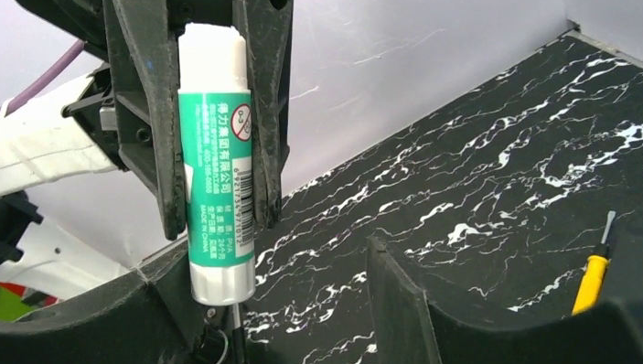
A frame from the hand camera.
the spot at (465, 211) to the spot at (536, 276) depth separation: 102 millimeters.
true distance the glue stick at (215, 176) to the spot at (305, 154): 683 millimeters.
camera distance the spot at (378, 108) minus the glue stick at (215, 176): 659 millimeters.
